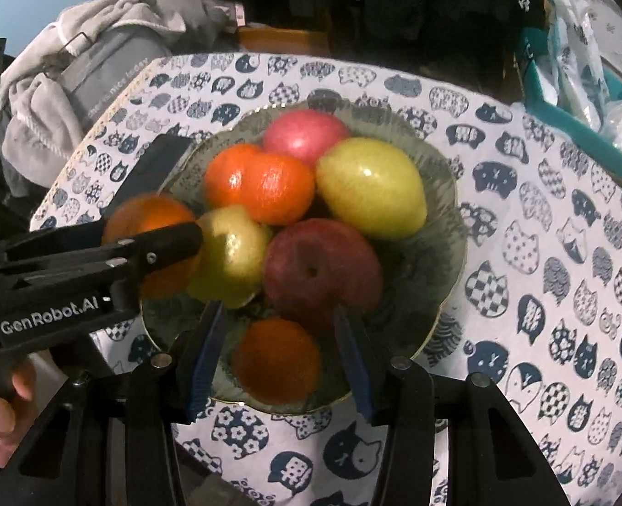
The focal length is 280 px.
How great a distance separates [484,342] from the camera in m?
0.157

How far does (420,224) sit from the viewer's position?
0.179m

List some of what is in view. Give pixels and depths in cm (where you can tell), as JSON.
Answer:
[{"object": "dark red apple", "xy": [322, 271], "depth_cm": 15.2}, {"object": "pink apple", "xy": [306, 132], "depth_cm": 18.7}, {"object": "grey-green glass bowl", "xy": [441, 180]}, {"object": "dark orange", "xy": [277, 361]}]

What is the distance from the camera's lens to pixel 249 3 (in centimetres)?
63.2

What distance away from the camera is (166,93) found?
0.354 m

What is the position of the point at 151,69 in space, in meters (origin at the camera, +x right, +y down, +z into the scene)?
(-0.280, -0.334, 0.372)

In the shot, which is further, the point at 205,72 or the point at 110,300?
the point at 205,72

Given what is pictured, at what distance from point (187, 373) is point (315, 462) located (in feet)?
0.460

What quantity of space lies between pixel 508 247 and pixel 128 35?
63.7 centimetres

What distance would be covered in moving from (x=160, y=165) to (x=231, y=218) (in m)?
0.193

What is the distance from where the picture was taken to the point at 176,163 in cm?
29.3

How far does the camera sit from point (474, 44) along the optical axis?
1.226 feet

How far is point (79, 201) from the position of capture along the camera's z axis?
12.22 inches

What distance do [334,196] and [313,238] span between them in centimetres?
3.0

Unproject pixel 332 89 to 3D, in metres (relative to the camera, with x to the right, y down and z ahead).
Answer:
(0.028, -0.179, 0.274)

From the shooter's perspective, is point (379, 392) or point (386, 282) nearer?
point (379, 392)

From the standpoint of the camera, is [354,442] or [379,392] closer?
[379,392]

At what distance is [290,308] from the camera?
15.7cm
